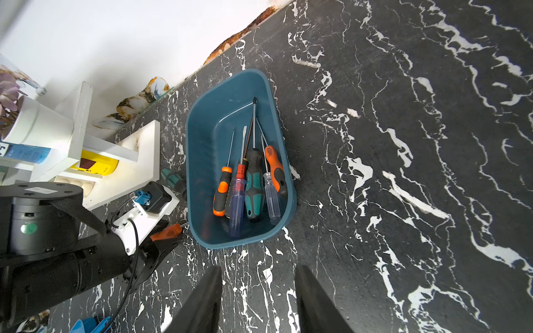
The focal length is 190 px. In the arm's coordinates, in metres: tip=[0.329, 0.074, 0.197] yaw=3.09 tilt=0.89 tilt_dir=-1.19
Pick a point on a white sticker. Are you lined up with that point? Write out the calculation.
White sticker: pixel (42, 189)
Going straight down, the gripper lands at: (321, 251)
Offset right in the picture ≈ -0.265 m
Offset up in the picture ≈ 0.060 m
Picture right, in the arm's axes = (cos(yaw), sin(yaw)) = (cos(3.09), sin(3.09)) = (-0.999, 0.052)
Picture up, in the arm's axes = (-sin(yaw), cos(yaw)) = (-0.052, -0.999)
Move = offset right × picture right + offset up × picture up = -0.265 × (-0.999, 0.052) + 0.060 × (-0.052, -0.999) = (0.262, -0.074) m
Goal = tip + move = (0.329, 0.074) + (0.262, -0.074) = (0.591, 0.000) m
Length of the move = √(0.262² + (-0.074)²) = 0.272 m
Lined up (within 0.02 m)? 0.272 ≥ 0.02, so no
